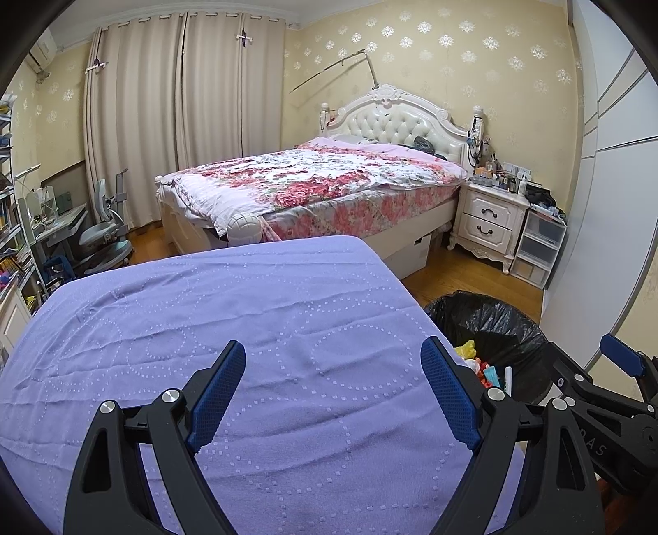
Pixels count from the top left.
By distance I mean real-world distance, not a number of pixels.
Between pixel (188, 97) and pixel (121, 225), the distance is 5.1 feet.
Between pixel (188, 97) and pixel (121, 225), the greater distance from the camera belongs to pixel (188, 97).
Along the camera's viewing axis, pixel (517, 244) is 4.8 feet out.
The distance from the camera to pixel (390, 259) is 4.3 feet.
